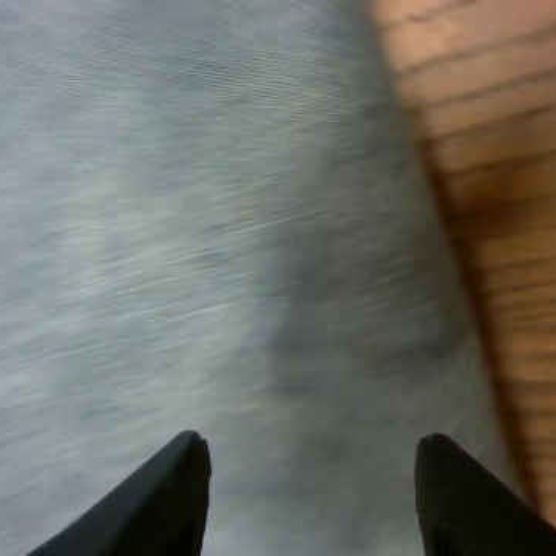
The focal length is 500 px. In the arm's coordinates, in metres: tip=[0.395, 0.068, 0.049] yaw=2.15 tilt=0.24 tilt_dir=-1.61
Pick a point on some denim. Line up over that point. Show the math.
Denim: pixel (138, 260)
Going straight down, the gripper lands at: (349, 340)
Gap right in the image ≈ -0.067 m
Gap up in the image ≈ 0.020 m
Image right, in the arm's axes = (cos(yaw), sin(yaw)) = (cos(2.15), sin(2.15)) = (-0.547, 0.837)
Image up, in the arm's axes = (-sin(yaw), cos(yaw)) = (-0.837, -0.547)
Move = gap right × image right + gap up × image up = -0.067 × (-0.547, 0.837) + 0.020 × (-0.837, -0.547) = (0.020, -0.067) m
Goal = tip + move = (0.395, 0.068) + (0.020, -0.067) = (0.415, 0.001) m
Length of the move = √(0.020² + (-0.067)²) = 0.070 m
Lined up already (within 0.02 m)? 0.070 ≥ 0.02, so no
